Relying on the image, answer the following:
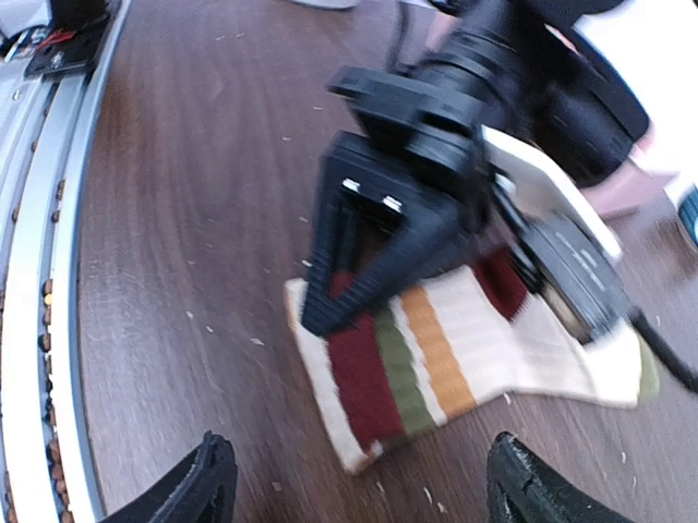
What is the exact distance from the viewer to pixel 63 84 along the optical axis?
21.4 cm

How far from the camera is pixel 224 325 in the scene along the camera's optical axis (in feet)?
0.52

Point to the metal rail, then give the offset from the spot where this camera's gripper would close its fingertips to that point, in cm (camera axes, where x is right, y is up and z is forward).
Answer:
(44, 272), offset (-15.9, 4.8, 4.9)

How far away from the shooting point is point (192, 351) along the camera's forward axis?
0.489 feet

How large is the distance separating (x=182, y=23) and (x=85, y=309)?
321 millimetres

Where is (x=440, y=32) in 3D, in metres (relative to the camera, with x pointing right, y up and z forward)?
(0.102, 0.269, 0.374)

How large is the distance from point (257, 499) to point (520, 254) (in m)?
0.14

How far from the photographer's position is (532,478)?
64 mm

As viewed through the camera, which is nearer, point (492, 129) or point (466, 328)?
point (492, 129)

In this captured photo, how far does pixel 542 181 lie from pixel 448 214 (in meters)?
0.04

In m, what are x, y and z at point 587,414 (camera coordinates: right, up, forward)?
(0.145, -0.097, 0.185)

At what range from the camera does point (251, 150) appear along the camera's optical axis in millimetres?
224

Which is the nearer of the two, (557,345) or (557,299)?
(557,299)

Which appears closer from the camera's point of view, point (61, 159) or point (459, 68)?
point (459, 68)

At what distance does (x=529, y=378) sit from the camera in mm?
187

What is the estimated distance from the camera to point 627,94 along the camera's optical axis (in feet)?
0.48

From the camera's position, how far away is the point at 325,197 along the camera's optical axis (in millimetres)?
159

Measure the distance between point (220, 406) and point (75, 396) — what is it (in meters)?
0.07
